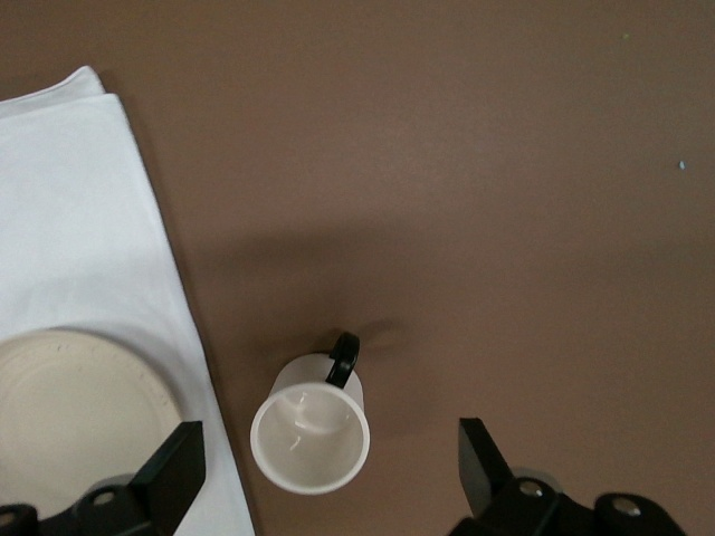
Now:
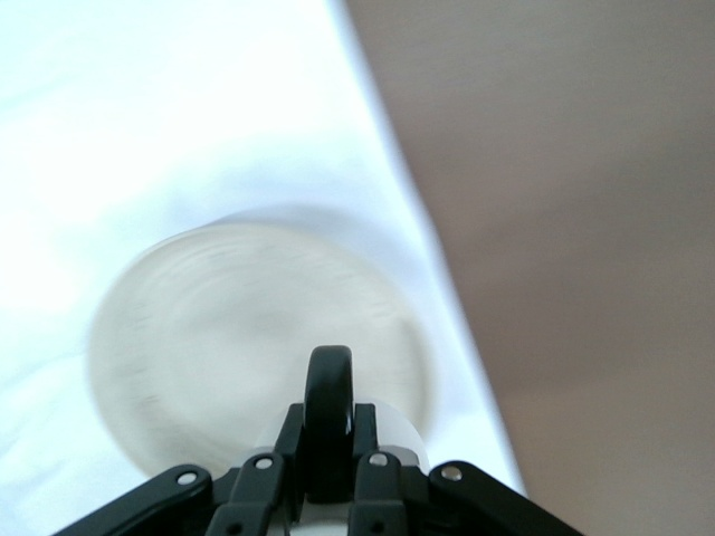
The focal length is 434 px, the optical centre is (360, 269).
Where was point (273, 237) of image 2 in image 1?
[97, 339]
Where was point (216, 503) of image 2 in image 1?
on the gripper
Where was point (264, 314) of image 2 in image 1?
[83, 389]
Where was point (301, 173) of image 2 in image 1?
[122, 303]
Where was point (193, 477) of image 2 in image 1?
on the gripper
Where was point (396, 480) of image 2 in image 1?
on the gripper
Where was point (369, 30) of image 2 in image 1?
[176, 229]
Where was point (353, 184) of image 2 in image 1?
[155, 315]
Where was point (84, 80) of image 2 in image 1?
out of view
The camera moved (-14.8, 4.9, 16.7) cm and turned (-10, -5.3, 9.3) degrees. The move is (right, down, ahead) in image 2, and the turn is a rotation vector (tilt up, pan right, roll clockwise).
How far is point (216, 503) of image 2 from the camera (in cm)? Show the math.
Match in image 1: it moves with the camera, so can't triangulate
Depth by eye ≈ 10.7 cm
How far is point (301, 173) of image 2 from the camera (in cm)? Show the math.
Match in image 1: (122, 303)
Lens distortion: small
With the camera's turn undone = (122, 303) rotated by (10, 5.3, -9.3) degrees = (175, 261)
Shift in x = 175 − 301 = -126 px
Pixels from centre = 175 − 360 = -185 px
Depth = (focal length × move right − pixels from centre × move ahead) / shift = (434 × (-14.8) − (-185) × 16.7) / (-126) = (-6423.2 − (-3089.5)) / (-126) = -3333.7 / (-126) = 26.5 cm
